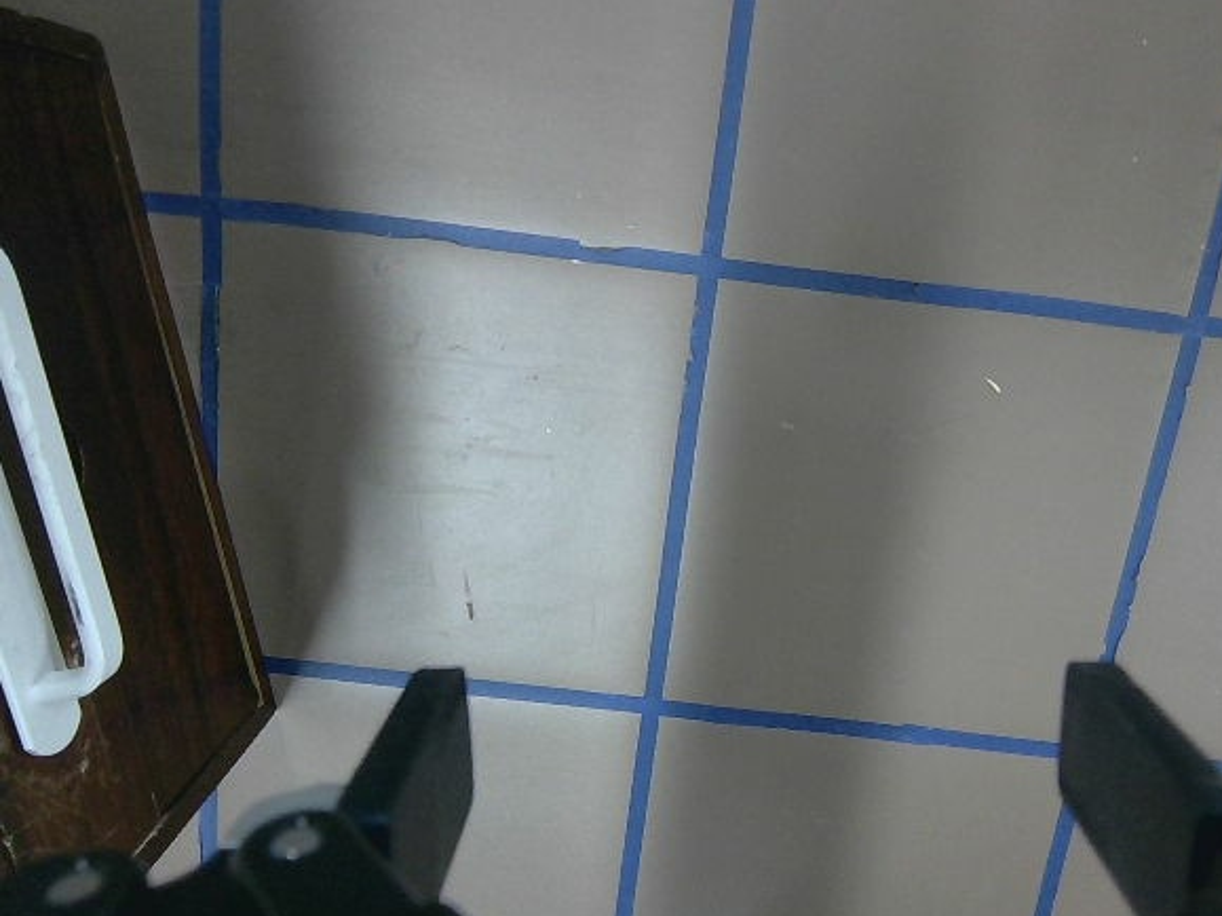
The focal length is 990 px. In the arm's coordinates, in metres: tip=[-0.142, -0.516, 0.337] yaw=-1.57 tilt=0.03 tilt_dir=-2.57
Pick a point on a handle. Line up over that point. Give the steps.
Handle: at (45, 693)
Going straight down, the gripper lands at: (719, 369)
Gap right in the picture ≈ -0.240 m
Gap up in the picture ≈ -0.083 m
Picture right, in the arm's axes = (cos(yaw), sin(yaw)) = (cos(-1.57), sin(-1.57)) = (0.001, -1.000)
Picture up, in the arm's axes = (-sin(yaw), cos(yaw)) = (1.000, 0.001)
Move = gap right × picture right + gap up × picture up = -0.240 × (0.001, -1.000) + (-0.083) × (1.000, 0.001) = (-0.083, 0.240) m
Target = tip + move = (-0.142, -0.516) + (-0.083, 0.240) = (-0.225, -0.276) m
Length of the move = √((-0.083)² + 0.240²) = 0.254 m
Already lined up (within 0.02 m)? 0.254 ≥ 0.02, so no
